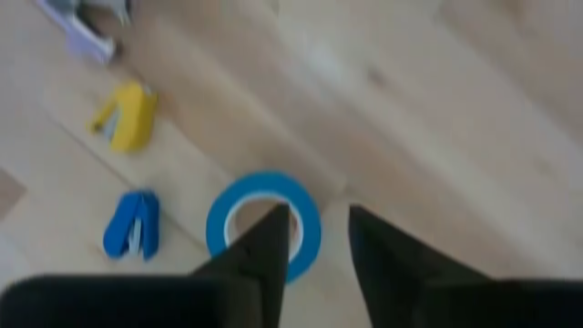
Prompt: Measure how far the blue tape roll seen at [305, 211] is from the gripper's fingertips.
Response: roughly 50 millimeters

